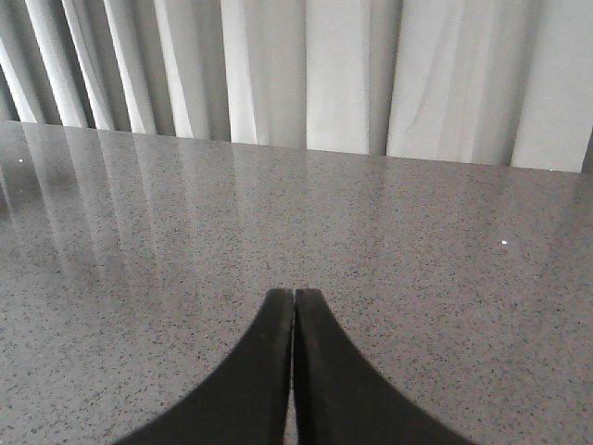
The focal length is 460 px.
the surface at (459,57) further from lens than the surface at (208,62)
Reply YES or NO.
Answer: NO.
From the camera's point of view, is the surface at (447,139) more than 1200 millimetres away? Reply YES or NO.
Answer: NO.
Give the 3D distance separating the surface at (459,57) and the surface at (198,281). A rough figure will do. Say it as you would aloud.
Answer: Four hundred fifty-six millimetres.
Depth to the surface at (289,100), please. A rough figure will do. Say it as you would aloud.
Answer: Seven hundred fifty-five millimetres.
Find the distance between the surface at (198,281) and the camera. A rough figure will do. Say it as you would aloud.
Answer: Four hundred seventy-six millimetres.
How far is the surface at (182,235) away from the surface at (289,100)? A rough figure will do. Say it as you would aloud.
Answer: Three hundred twenty millimetres.
